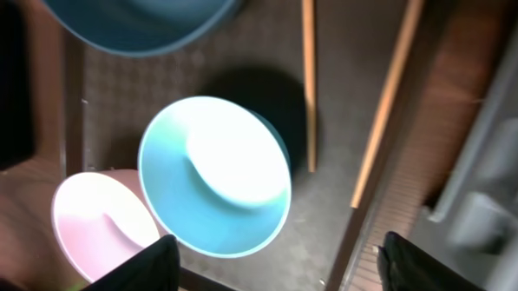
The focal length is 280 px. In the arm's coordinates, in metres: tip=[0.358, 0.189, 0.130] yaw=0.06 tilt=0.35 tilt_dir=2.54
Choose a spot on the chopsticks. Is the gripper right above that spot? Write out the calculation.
Chopsticks: pixel (387, 103)
Where the gripper would land: (323, 163)
Offset right in the image ≈ 0.043 m
Offset up in the image ≈ 0.048 m
Image right, in the arm's axes = (cos(yaw), sin(yaw)) = (cos(0.06), sin(0.06)) = (0.998, 0.060)
Image up, in the arm's axes = (-sin(yaw), cos(yaw)) = (-0.060, 0.998)
Move = offset right × image right + offset up × image up = 0.043 × (0.998, 0.060) + 0.048 × (-0.060, 0.998) = (0.040, 0.050) m
Target = tip + move = (0.358, 0.189) + (0.040, 0.050) = (0.398, 0.239) m
Distance to move = √(0.040² + 0.050²) = 0.064 m
Lined up (within 0.02 m)? 0.064 ≥ 0.02, so no
